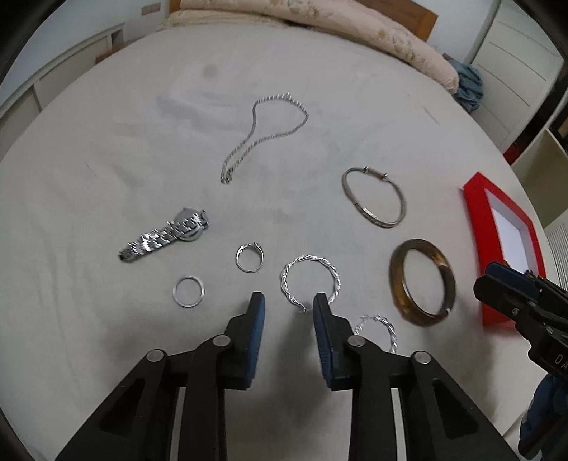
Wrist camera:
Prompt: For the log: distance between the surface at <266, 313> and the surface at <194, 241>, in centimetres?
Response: 6.7 cm.

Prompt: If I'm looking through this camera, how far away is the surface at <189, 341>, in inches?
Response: 4.2 in.

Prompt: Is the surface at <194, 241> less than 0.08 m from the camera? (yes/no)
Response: No.

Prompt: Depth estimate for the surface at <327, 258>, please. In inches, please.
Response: 5.9 in.

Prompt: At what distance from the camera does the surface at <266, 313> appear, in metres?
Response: 0.124 m.

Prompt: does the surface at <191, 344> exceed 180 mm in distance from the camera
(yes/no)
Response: No.

